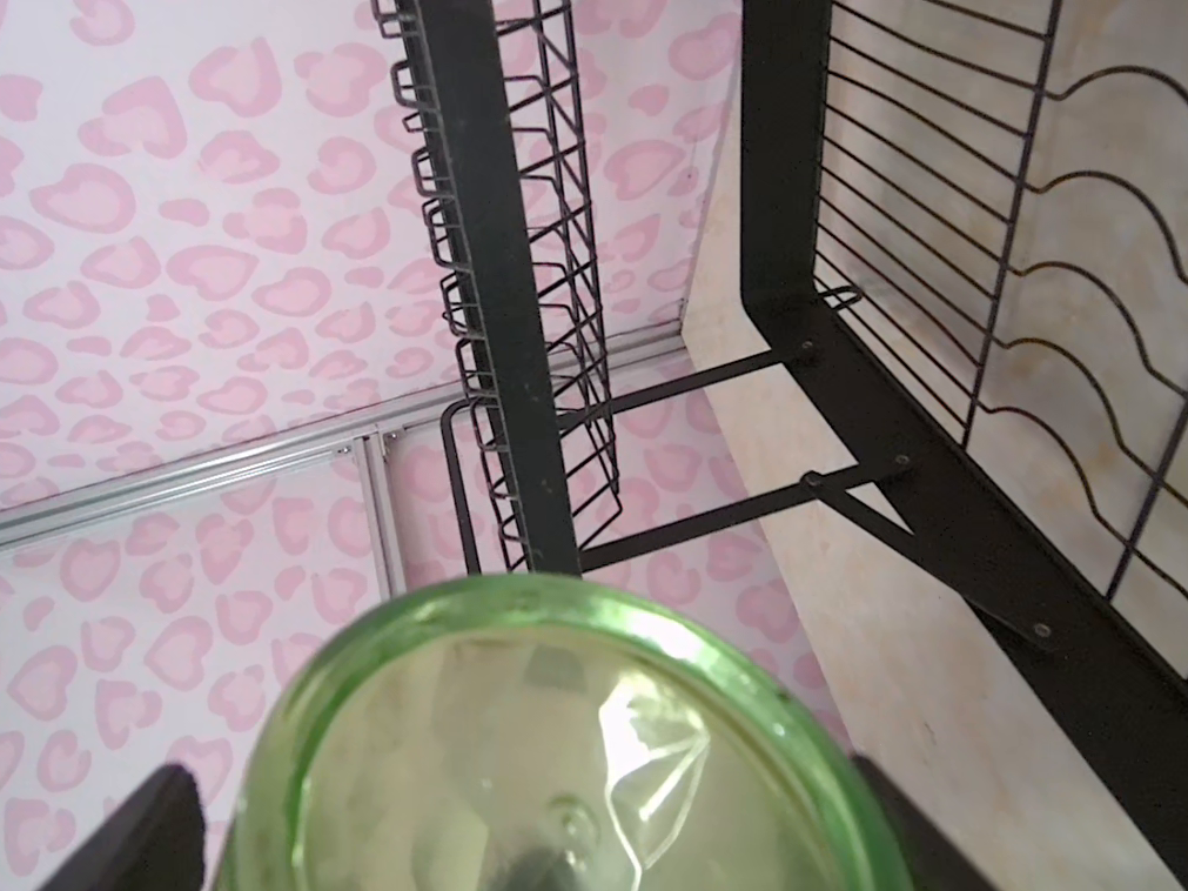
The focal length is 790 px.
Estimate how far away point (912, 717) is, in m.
0.58
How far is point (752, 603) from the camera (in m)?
0.85
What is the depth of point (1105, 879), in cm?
41.1
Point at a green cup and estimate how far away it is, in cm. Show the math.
Position in the image: (559, 842)
Opposite edges: (235, 817), (881, 817)
Apparent span = 881 - 235 = 646 px
True span ~ 6.2 cm
Distance from the camera = focal length * true span / apparent span = 790 * 6.2 / 646 = 7.6 cm
